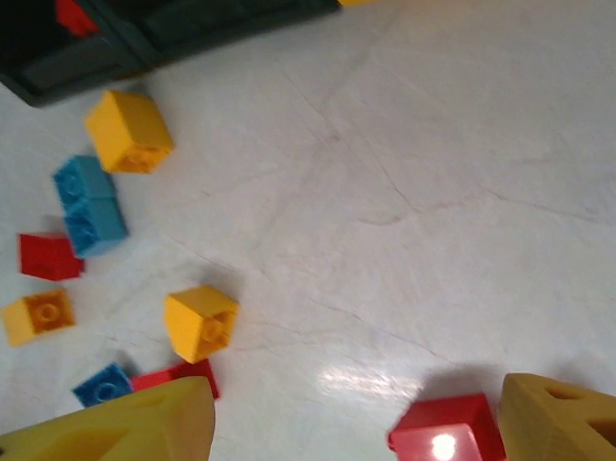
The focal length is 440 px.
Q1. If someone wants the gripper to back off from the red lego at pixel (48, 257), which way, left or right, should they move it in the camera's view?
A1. right

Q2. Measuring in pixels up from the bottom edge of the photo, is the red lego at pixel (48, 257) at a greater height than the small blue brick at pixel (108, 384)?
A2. yes

